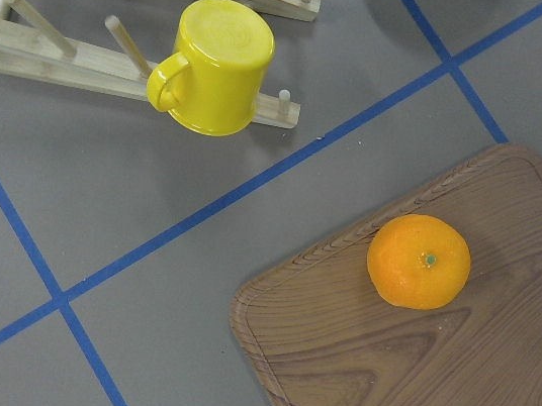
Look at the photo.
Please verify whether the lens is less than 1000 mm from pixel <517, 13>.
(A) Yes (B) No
A
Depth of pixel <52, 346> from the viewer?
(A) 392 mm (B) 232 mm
A
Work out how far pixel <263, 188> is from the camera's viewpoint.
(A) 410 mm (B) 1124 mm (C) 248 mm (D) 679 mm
A
